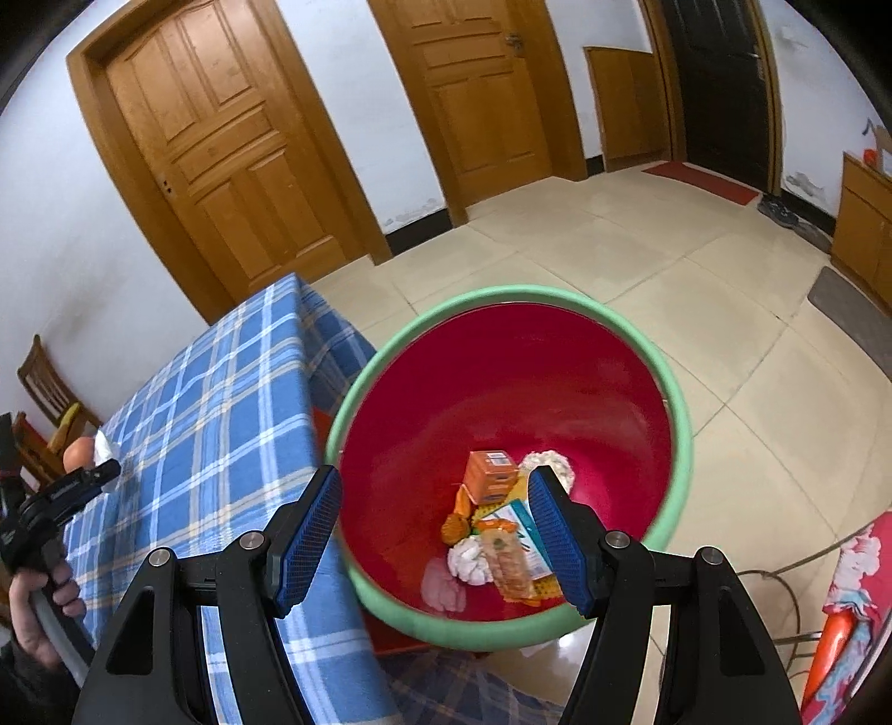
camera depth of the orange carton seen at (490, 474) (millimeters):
358
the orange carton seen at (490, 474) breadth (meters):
0.061
